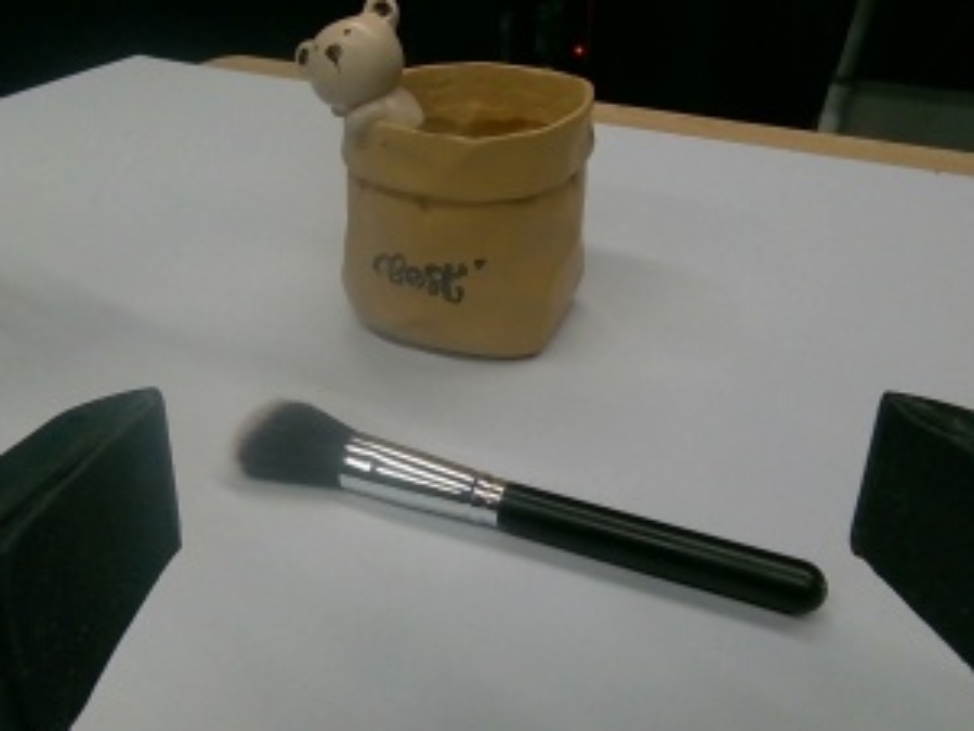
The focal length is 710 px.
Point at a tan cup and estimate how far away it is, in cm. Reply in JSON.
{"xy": [462, 264], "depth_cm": 21.2}
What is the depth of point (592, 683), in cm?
14.8
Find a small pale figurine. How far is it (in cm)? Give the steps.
Location: (349, 60)
Endpoints: (310, 80), (399, 60)
Span in pixels = √((399 - 310)² + (80 - 60)²) = 91 px
Real span ≈ 2.5 cm
Distance from the camera = focal length · real span / span in pixels = 710 · 2.5 / 91 = 19.5 cm
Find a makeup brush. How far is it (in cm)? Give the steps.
Location: (297, 443)
Endpoints: (243, 431), (822, 579)
Span in pixels = √((822 - 243)² + (579 - 431)²) = 598 px
Real span ≈ 14.7 cm
Distance from the camera = focal length · real span / span in pixels = 710 · 14.7 / 598 = 17.5 cm
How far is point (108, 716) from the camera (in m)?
0.150
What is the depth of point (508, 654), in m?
0.155
